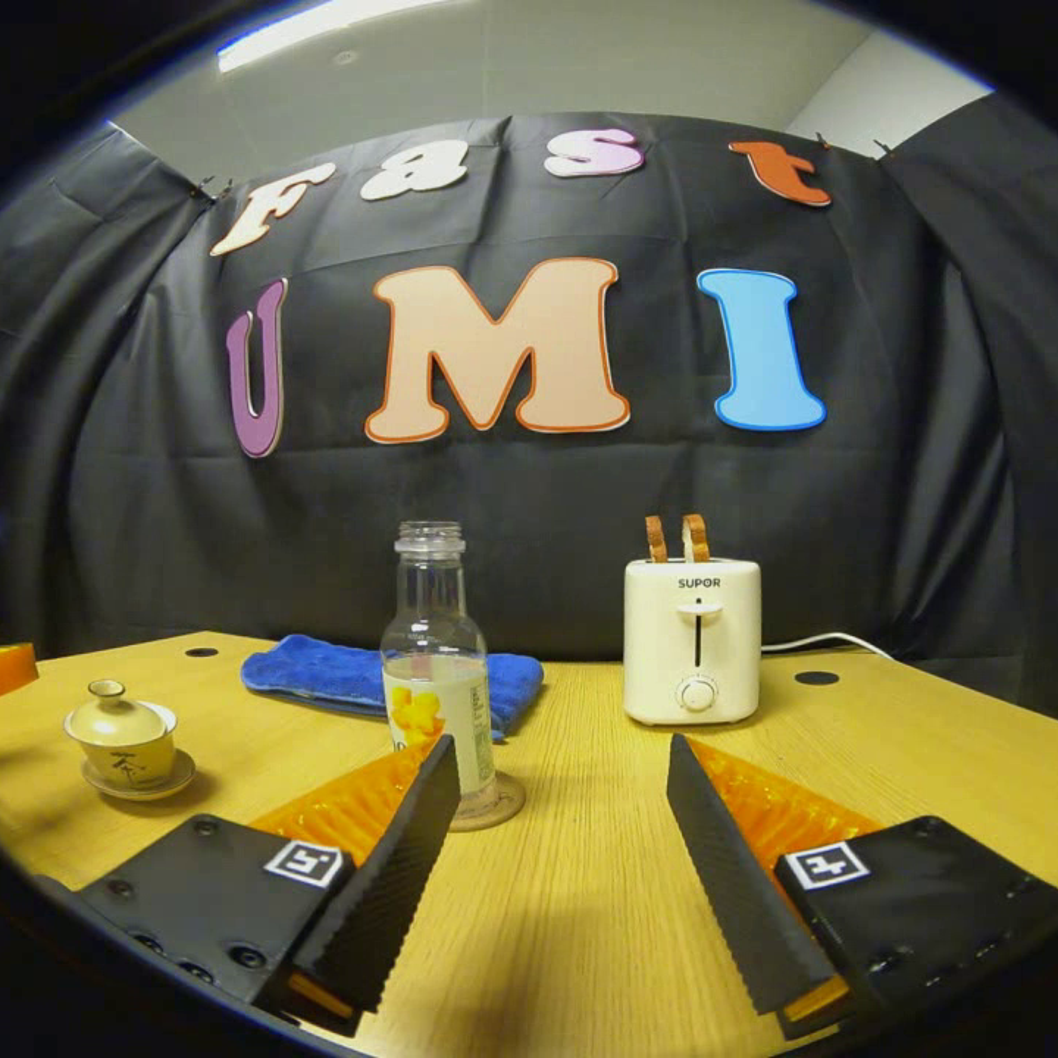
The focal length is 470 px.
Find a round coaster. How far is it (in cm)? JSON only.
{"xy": [492, 810], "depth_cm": 23.7}
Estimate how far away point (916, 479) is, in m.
0.54
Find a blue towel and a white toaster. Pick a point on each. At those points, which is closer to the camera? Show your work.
Blue towel: pixel (322, 673), depth ≈ 40.9 cm
White toaster: pixel (695, 600), depth ≈ 36.9 cm
Compare the depths: 36.9 < 40.9
Answer: white toaster
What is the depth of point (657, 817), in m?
0.23
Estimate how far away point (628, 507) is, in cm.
60.0
